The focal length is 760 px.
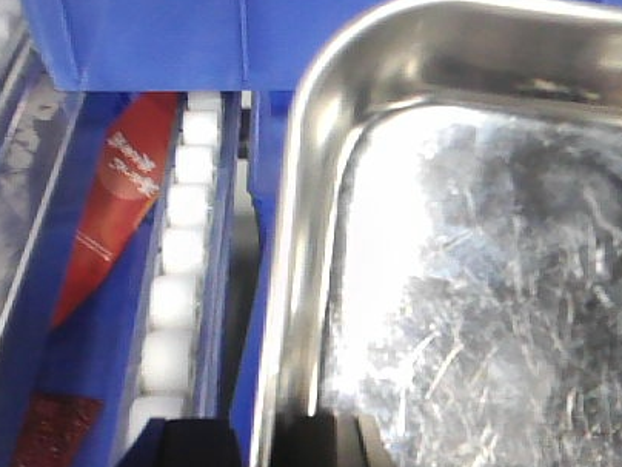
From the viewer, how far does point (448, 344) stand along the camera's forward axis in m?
0.176

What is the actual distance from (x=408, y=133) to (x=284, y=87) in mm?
282

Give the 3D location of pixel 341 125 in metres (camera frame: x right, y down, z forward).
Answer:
(0.007, -0.025, 0.179)

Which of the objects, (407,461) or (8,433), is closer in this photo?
(407,461)

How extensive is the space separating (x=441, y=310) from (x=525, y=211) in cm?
3.2

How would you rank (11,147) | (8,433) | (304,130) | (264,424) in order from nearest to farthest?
(264,424), (304,130), (8,433), (11,147)

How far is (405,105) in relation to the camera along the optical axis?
0.186m

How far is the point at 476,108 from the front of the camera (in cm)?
18.8

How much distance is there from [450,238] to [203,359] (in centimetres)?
20.9

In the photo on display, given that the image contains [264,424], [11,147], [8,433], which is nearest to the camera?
[264,424]

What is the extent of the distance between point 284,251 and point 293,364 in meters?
0.022

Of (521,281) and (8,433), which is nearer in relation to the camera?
(521,281)

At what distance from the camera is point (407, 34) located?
0.566 ft

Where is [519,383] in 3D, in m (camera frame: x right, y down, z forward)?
(0.047, 0.034, 0.178)

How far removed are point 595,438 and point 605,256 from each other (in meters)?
0.042

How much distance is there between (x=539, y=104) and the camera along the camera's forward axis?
7.47 inches

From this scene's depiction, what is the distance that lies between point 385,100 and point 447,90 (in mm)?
15

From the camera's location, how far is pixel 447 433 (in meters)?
0.173

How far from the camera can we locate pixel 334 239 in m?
0.175

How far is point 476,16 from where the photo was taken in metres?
0.169

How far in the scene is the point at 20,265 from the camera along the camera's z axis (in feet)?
1.174

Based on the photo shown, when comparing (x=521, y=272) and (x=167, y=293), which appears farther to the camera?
(x=167, y=293)

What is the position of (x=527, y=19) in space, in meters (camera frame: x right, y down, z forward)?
(0.046, -0.046, 0.169)
